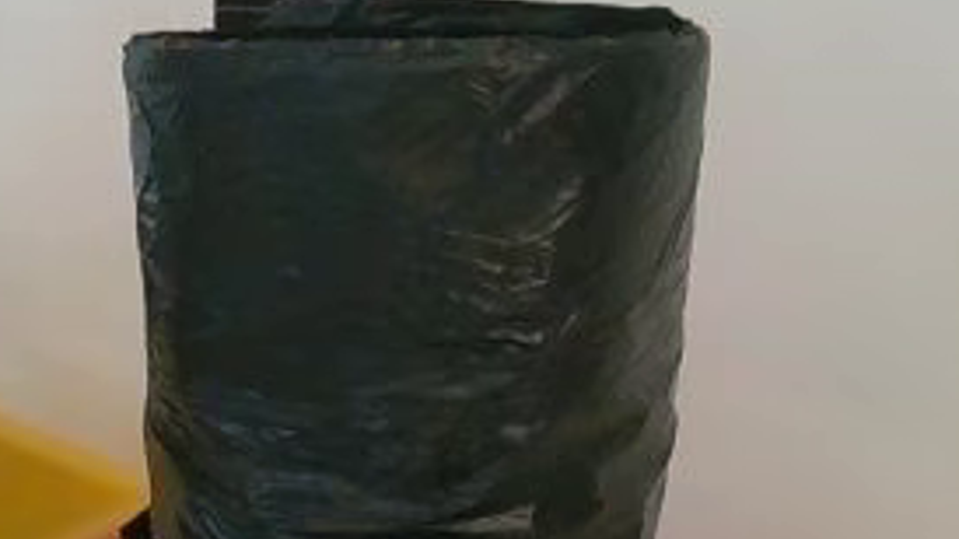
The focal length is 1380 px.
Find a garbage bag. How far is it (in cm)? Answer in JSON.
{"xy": [414, 204], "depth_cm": 9.7}
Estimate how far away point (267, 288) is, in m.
0.104
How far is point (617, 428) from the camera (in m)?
0.111
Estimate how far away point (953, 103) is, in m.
0.329
